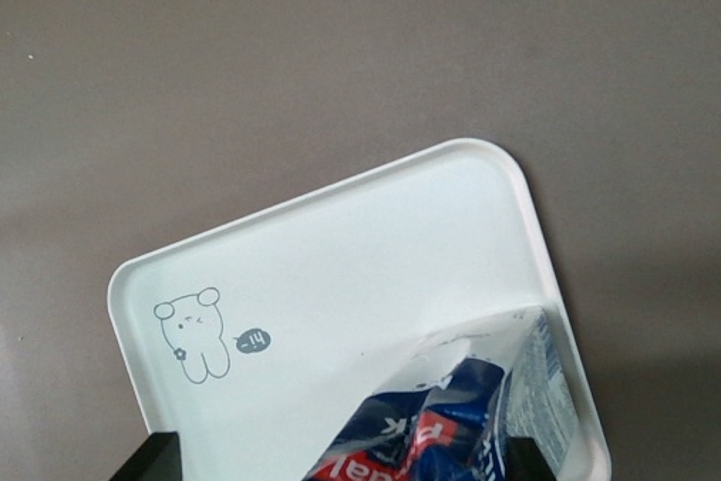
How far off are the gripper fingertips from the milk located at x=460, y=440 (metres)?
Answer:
My estimate: 0.034m.
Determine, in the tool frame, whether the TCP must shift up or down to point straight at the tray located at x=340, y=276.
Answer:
It's up in the gripper's frame.
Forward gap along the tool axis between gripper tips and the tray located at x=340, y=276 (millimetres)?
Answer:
Approx. 183mm.
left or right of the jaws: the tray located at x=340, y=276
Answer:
Easy: left.
